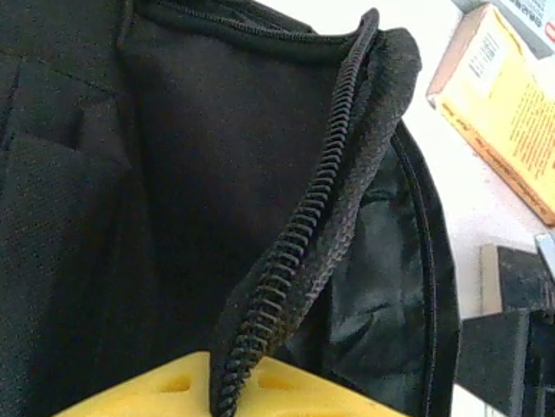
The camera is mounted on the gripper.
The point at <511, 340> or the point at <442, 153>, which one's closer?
It looks like the point at <511, 340> is nearer.
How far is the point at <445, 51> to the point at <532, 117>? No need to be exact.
Looks like 9 cm.
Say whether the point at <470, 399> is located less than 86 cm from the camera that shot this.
Yes.
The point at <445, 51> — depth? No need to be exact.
Its depth is about 48 cm.
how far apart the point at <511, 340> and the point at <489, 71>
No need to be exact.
approx 24 cm
